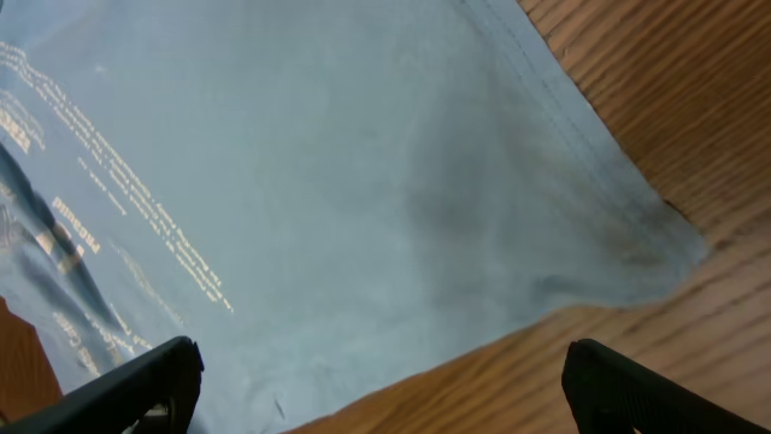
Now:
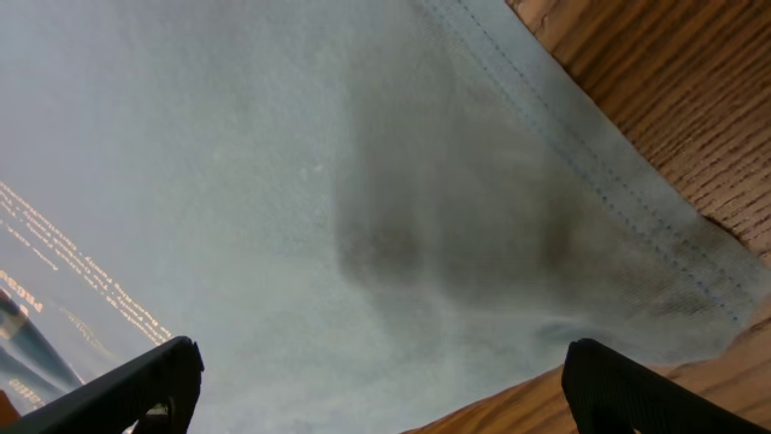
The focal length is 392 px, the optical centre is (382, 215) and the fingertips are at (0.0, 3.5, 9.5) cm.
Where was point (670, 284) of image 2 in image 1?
[635, 245]
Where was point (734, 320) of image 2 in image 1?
[677, 274]
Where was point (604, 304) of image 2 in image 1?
[587, 257]
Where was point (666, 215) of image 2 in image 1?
[637, 196]
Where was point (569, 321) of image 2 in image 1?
[560, 272]
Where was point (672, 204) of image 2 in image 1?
[642, 188]
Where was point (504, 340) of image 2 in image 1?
[508, 291]
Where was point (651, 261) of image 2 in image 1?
[623, 227]
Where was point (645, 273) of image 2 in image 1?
[617, 235]
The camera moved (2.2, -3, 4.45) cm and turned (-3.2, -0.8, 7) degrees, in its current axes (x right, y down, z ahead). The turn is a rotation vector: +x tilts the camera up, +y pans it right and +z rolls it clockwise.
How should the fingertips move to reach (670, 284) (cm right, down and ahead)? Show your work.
In image 1: (635, 245)
Lens distortion: small
Without the rotation = (635, 245) rotated by (3.2, 0.8, -7) degrees = (643, 192)
Parallax in y = 192 - 284 = -92 px
Pixels from centre = 192 - 215 = -23 px
Depth = (focal length × move down - pixels from centre × move ahead) / parallax = (392 × (-3) - (-23) × 4.45) / (-92) = (-1176 - (-102.35)) / (-92) = -1073.65 / (-92) = 11.7 cm
Right of the camera = (x - centre x) × depth / focal length = (670 - 382) × 11.7 / 392 = 8.6 cm
Down from the camera = (y - centre y) × depth / focal length = (284 - 215) × 11.7 / 392 = 2.1 cm
Offset = (right, down, depth) - fingertips = (8.6, 2.1, 11.7) - (0.0, 3.5, 9.5) = (8.6, -1.4, 2.2) cm
Would the fingertips close on that exact spot? no
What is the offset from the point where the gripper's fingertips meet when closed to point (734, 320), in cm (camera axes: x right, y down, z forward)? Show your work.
In image 1: (677, 274)
Lens distortion: small
Without the rotation = (677, 274) rotated by (3.2, 0.8, -7) degrees = (688, 215)
Parallax in y = 215 - 320 = -105 px
Pixels from centre = 215 - 215 = 0 px
Depth = (focal length × move down - pixels from centre × move ahead) / parallax = (392 × (-3) - 0 × 4.45) / (-105) = (-1176 - 0) / (-105) = -1176 / (-105) = 11.2 cm
Right of the camera = (x - centre x) × depth / focal length = (734 - 382) × 11.2 / 392 = 10.1 cm
Down from the camera = (y - centre y) × depth / focal length = (320 - 215) × 11.2 / 392 = 3.0 cm
Offset = (right, down, depth) - fingertips = (10.1, 3.0, 11.2) - (0.0, 3.5, 9.5) = (10.1, -0.5, 1.7) cm
Would the fingertips close on that exact spot? no
